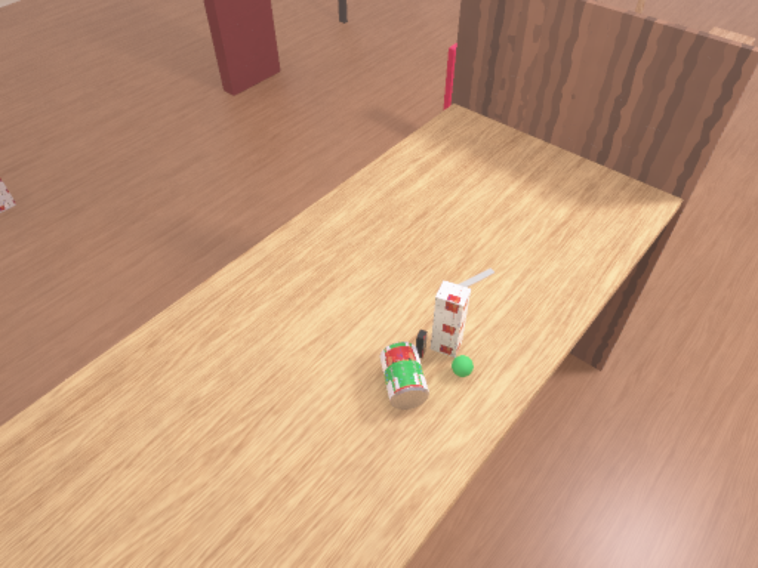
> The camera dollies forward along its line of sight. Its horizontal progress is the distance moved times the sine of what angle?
42°
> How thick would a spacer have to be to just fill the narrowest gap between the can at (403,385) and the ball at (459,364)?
6.2 centimetres
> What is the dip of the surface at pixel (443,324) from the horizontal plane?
90°
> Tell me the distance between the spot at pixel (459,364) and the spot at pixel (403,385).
13.4 centimetres
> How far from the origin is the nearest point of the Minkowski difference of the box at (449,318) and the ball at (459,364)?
1.4 centimetres
